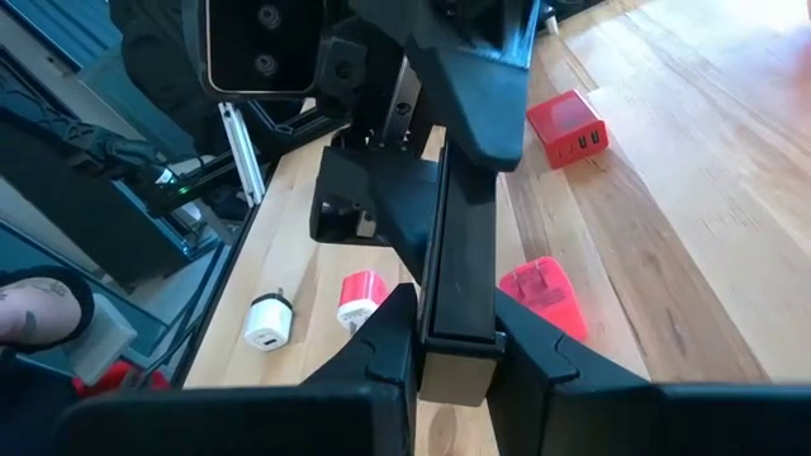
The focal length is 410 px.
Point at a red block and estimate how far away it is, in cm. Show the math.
Pixel: (567, 124)
Opposite edges: (540, 141), (596, 115)
Apparent size = sqrt((596 - 540)**2 + (141 - 115)**2) = 62 px
True size ~ 4.4 cm
Depth = focal length * true size / apparent size = 410 * 4.4 / 62 = 29.1 cm
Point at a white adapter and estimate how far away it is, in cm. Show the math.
Pixel: (269, 321)
Opposite edges: (264, 350), (272, 292)
Apparent size = sqrt((272 - 264)**2 + (350 - 292)**2) = 59 px
True size ~ 4.7 cm
Depth = focal length * true size / apparent size = 410 * 4.7 / 59 = 32.7 cm
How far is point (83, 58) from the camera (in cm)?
219.9
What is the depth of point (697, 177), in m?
0.257
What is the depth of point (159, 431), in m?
0.036
